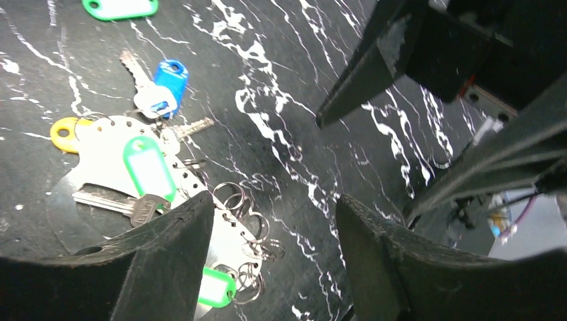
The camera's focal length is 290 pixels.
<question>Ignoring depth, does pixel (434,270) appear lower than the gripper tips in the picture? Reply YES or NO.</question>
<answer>YES.</answer>
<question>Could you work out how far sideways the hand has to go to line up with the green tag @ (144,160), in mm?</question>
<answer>82 mm to the left.</answer>
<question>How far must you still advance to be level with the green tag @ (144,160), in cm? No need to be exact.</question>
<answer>3 cm.</answer>
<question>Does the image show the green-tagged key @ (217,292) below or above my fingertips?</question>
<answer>Below.</answer>
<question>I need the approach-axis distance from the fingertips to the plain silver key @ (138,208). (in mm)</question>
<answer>12 mm.</answer>
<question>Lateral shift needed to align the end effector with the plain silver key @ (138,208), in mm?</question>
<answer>86 mm to the left.</answer>
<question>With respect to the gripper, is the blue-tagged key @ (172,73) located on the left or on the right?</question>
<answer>Left.</answer>
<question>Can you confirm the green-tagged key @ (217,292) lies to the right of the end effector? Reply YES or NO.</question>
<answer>NO.</answer>
